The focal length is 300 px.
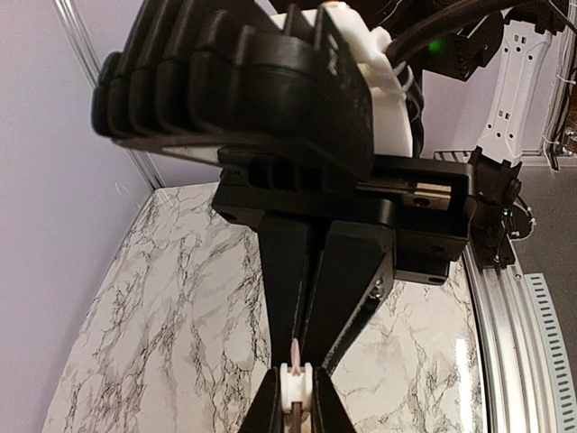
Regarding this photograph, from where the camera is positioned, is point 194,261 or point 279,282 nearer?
point 279,282

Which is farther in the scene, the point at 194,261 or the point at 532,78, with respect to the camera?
the point at 194,261

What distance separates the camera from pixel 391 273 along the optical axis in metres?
0.12

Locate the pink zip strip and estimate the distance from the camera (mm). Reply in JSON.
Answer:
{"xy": [296, 347], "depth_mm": 92}

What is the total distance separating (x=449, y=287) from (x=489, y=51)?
1.166 feet

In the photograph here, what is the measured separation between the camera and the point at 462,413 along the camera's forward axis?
282mm

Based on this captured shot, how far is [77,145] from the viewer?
53.5cm

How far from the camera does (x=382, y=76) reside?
60mm

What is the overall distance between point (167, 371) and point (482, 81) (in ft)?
2.55

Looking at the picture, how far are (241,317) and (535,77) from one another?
0.54 meters

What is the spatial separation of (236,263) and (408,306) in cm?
29.8

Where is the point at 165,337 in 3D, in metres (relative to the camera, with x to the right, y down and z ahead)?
(-0.213, 0.191, 0.450)

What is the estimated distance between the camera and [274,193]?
0.11 m

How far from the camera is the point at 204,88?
3.0 centimetres

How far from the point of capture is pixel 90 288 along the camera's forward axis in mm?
555

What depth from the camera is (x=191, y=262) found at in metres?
0.56

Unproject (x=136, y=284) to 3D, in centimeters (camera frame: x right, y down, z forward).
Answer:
(-31.4, 12.4, 54.4)

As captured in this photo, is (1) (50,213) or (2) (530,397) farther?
(1) (50,213)
